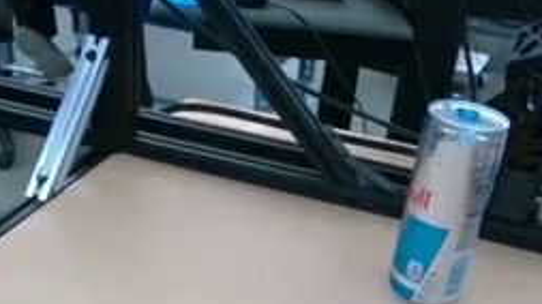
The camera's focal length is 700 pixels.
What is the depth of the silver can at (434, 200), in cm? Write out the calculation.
True size ≈ 5.2 cm
Endpoints: (408, 193), (482, 213)
Size in pixels = √((482 − 408)² + (213 − 193)²) = 77 px
Distance from the camera = focal length × true size ÷ size in pixels = 700 × 5.2 ÷ 77 = 47.3 cm
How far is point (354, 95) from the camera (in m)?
1.077
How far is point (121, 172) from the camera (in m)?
0.647
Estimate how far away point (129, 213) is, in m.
0.586
